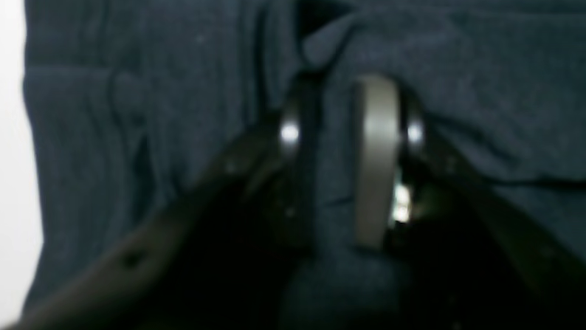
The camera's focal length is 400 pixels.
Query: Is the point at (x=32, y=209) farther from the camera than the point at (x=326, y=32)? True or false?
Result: True.
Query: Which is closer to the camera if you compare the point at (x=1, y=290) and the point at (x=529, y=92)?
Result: The point at (x=529, y=92).
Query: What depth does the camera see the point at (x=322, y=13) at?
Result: 118 mm.
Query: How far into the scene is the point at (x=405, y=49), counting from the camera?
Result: 115 mm.
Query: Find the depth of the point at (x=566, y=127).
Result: 113 mm.
